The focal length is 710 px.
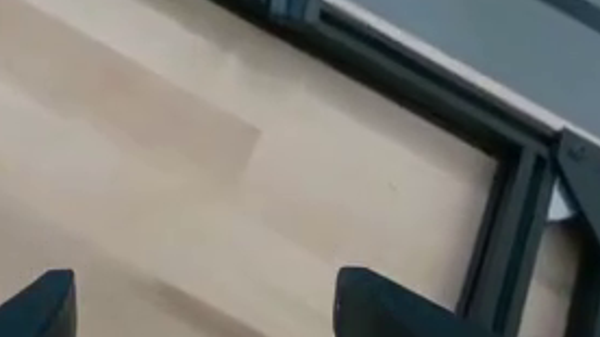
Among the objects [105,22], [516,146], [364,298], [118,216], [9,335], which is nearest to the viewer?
[9,335]

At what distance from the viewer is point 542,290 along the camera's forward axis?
359 mm

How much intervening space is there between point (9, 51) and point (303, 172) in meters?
0.147

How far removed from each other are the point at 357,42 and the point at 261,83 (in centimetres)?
5.1

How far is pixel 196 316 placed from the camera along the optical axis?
0.294m

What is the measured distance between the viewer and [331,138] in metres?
0.354

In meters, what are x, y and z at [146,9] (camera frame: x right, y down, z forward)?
(-0.075, -0.078, 0.343)

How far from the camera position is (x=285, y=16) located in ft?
1.115

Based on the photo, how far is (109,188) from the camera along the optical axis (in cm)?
30.1

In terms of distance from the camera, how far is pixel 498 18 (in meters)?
1.783

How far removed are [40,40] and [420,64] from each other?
184mm

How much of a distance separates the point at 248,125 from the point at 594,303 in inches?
6.95

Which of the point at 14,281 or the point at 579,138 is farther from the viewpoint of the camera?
the point at 579,138

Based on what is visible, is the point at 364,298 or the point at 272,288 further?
the point at 272,288

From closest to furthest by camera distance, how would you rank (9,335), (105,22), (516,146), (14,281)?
(9,335) < (14,281) < (105,22) < (516,146)

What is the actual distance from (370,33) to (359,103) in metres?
0.034

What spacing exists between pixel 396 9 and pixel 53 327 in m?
1.663

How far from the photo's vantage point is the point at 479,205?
14.61 inches

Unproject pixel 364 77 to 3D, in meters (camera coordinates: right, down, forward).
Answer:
(0.030, -0.045, 0.369)

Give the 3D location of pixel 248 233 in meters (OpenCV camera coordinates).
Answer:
(-0.024, 0.029, 0.318)

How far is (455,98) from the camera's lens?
0.370 metres

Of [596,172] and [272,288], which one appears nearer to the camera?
[272,288]

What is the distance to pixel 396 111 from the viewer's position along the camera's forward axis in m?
0.374
